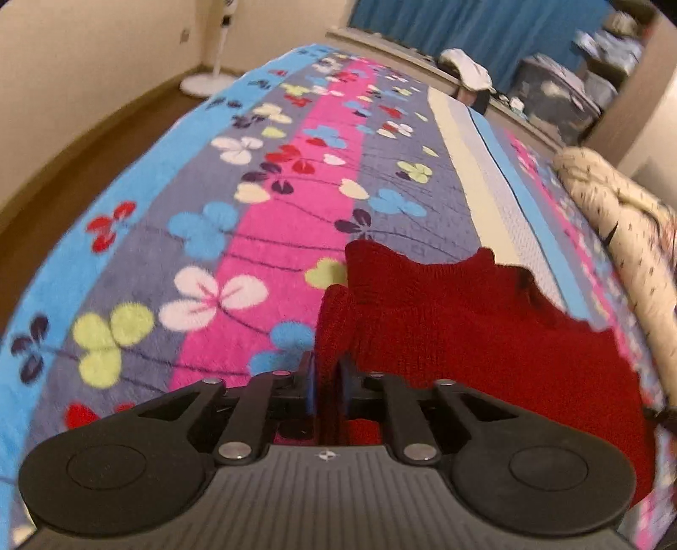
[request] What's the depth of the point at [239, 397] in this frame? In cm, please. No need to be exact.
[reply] 9 centimeters.
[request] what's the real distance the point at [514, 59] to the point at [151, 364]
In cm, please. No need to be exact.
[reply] 281 centimeters.
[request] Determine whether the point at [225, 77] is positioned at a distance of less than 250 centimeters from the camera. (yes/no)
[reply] Yes.
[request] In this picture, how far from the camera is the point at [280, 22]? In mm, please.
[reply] 1328 millimeters.
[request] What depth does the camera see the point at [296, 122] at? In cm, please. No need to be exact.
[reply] 47 centimeters.
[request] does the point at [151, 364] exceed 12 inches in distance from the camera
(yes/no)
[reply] No.
